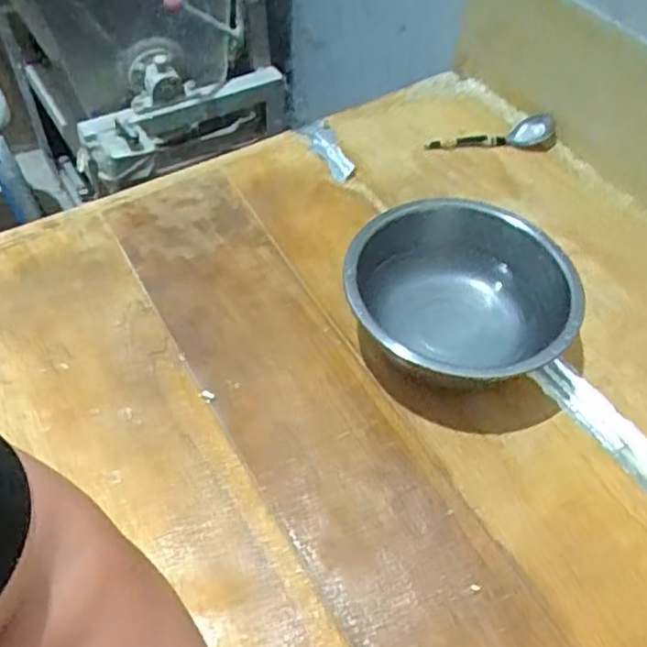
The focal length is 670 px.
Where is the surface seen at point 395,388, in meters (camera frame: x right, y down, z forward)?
(0.067, 0.060, 0.625)

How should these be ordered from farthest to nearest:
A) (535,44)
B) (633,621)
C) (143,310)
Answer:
(535,44)
(143,310)
(633,621)

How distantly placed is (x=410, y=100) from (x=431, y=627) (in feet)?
2.034

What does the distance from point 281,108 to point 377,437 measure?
884 millimetres

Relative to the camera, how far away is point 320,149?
2.618ft

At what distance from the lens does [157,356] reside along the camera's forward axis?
645mm

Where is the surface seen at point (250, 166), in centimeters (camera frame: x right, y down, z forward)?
(-8.5, -18.4, 78.6)

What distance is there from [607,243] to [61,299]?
593 millimetres

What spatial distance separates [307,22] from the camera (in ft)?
3.718

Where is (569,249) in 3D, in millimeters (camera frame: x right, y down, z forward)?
(270, -81, 736)

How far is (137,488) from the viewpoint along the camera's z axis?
56.1cm

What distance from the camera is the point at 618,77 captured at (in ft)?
2.457

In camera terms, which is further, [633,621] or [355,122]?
[355,122]

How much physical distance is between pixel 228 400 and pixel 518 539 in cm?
27.6

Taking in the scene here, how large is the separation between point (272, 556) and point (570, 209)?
1.728 feet

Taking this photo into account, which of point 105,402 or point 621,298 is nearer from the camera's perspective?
point 105,402

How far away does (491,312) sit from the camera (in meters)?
0.638

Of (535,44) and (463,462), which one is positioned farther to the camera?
(535,44)

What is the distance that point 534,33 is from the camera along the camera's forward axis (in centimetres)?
80.4

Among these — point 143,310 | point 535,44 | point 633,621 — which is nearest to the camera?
point 633,621

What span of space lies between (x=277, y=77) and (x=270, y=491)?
85.9 cm

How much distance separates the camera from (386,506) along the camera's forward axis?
1.831 feet

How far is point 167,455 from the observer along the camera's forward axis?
1.913 ft
